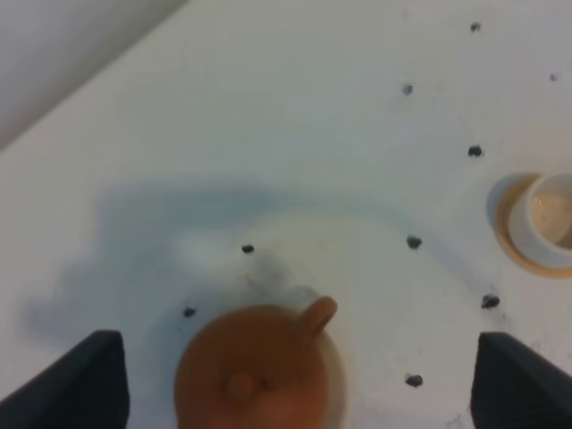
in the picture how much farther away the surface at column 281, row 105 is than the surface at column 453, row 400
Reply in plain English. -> Depth difference is 8.3 cm.
